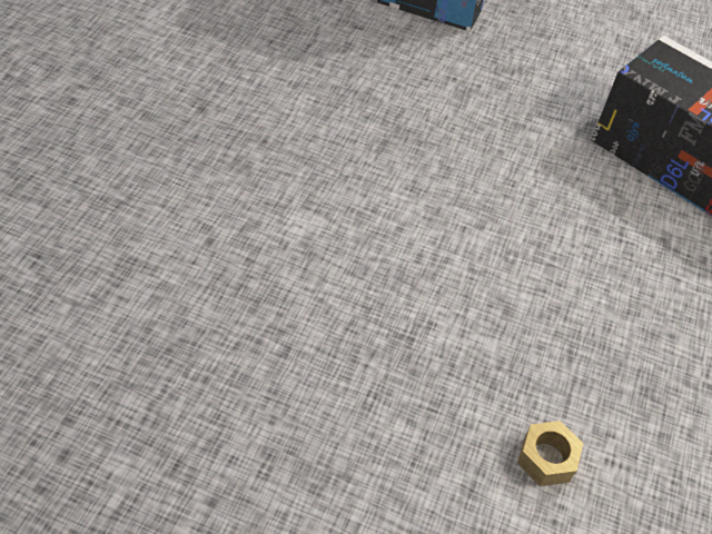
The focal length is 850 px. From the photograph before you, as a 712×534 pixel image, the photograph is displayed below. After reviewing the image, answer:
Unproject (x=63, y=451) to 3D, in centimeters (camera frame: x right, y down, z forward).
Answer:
(-16.8, 10.6, 49.3)

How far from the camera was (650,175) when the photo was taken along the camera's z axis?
66.0 cm

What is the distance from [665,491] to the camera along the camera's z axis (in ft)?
1.648

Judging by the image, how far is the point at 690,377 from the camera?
1.812 ft

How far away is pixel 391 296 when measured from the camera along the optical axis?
0.576 metres

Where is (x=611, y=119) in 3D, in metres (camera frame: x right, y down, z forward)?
(0.198, -0.114, 0.657)

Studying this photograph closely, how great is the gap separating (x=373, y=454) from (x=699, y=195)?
0.326 m

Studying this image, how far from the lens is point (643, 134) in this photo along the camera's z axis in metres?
0.643

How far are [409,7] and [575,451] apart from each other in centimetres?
44.3

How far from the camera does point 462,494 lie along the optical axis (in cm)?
49.3

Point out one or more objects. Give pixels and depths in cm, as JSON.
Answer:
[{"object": "nut", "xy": [561, 443], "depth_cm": 50.8}]

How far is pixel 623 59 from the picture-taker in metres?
0.752

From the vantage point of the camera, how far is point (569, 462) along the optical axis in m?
0.491
